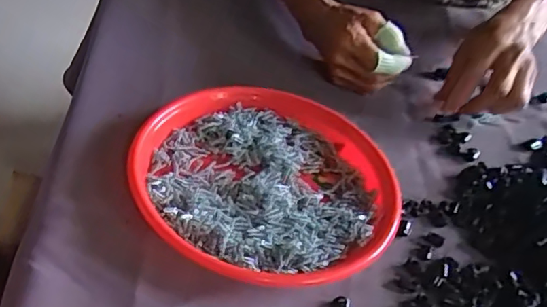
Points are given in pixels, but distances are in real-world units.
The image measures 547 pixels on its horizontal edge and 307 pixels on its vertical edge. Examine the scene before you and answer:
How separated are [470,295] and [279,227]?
160 millimetres

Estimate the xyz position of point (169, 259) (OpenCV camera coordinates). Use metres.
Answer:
(-0.088, 0.089, 0.439)

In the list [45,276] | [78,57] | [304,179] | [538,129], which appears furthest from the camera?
[78,57]

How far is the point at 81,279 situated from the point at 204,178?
15.5 cm

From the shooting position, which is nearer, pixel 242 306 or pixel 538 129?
pixel 242 306

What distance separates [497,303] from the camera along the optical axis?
0.47 metres

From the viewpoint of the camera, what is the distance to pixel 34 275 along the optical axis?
389 mm

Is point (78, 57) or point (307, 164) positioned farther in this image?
point (78, 57)

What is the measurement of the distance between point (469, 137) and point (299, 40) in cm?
22.7

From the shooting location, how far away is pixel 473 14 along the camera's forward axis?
2.736 ft

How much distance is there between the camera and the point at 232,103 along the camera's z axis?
1.884 ft

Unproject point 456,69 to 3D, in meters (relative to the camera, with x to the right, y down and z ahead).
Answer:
(0.178, -0.081, 0.642)

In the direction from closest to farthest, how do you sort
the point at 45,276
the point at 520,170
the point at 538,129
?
the point at 45,276, the point at 520,170, the point at 538,129

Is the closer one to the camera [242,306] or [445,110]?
[242,306]

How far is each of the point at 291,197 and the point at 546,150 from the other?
28.4 centimetres

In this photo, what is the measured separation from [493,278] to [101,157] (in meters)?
0.36

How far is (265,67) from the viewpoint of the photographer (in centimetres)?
71.8

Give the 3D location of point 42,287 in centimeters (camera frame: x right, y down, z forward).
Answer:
(-18.2, 10.5, 38.5)

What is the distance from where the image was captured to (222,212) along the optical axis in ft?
1.54

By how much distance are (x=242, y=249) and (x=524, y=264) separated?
0.23 meters

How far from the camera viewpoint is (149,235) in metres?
0.45

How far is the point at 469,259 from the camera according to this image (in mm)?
506

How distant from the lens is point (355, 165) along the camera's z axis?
56.4 cm
